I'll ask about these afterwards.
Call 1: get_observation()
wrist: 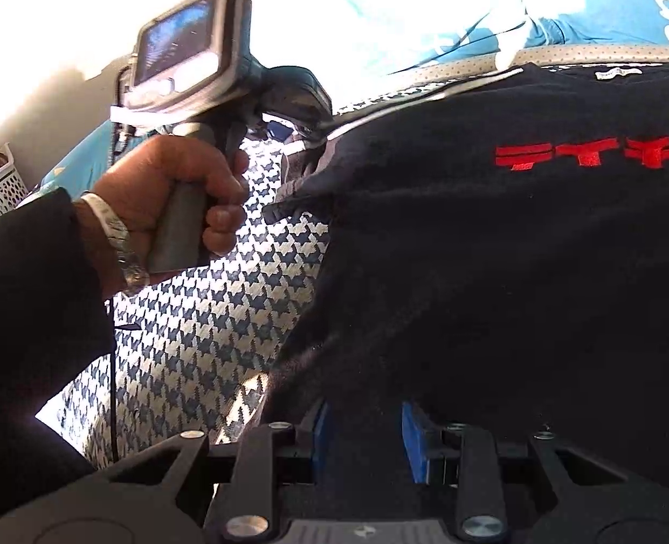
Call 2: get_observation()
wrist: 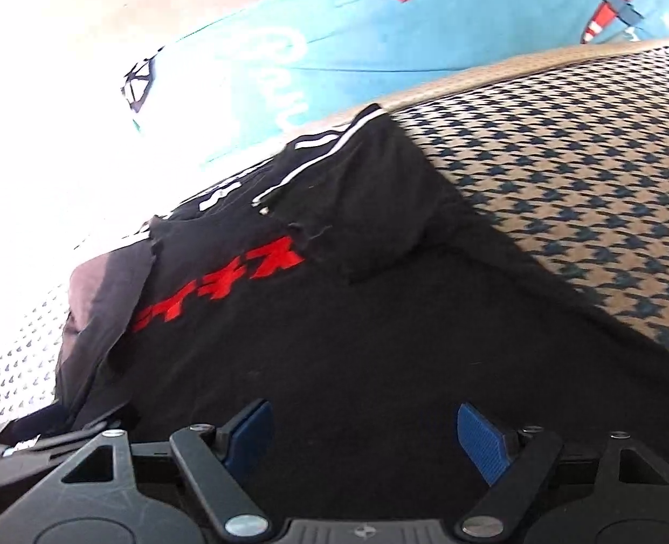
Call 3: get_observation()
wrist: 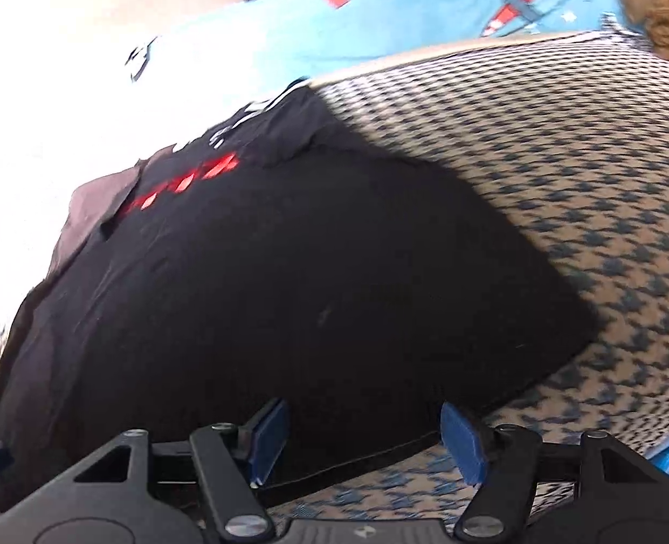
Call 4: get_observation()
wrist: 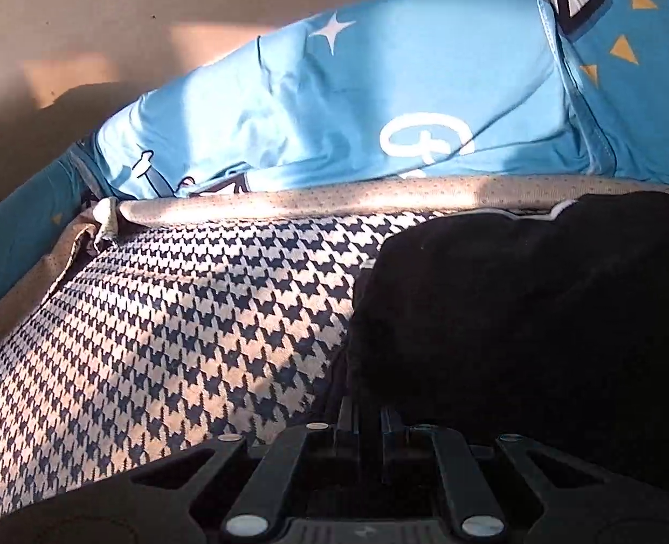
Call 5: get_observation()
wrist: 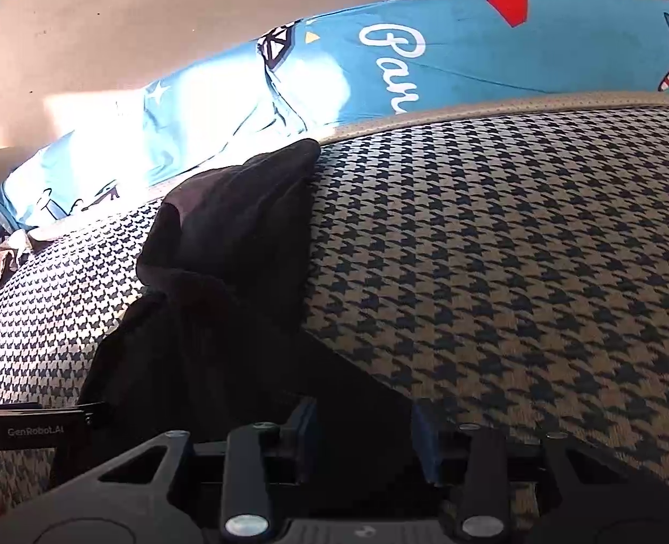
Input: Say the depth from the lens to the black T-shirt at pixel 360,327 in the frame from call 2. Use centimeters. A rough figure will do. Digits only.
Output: 22
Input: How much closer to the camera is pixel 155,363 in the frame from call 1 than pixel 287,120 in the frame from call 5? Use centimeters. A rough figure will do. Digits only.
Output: 25
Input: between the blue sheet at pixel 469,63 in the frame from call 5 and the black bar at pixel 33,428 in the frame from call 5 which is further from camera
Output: blue sheet
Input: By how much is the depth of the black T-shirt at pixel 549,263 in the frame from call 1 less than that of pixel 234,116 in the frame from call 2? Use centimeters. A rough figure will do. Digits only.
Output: 26
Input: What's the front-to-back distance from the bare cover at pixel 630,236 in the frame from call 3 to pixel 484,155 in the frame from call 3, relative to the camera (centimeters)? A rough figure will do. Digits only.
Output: 10
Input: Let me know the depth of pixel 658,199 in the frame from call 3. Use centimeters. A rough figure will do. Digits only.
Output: 20
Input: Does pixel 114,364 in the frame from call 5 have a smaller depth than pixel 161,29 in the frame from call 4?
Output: Yes.
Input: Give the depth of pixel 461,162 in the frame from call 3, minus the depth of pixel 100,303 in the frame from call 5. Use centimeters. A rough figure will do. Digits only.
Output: -11
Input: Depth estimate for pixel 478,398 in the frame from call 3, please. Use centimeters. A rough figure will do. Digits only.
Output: 16
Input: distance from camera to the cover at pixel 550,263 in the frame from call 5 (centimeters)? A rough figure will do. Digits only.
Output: 25
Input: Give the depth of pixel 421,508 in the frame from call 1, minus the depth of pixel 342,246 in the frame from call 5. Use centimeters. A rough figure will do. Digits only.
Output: -20
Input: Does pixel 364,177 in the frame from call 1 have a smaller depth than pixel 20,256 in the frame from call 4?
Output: Yes.
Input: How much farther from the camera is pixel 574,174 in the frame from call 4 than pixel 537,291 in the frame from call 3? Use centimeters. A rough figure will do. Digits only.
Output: 7
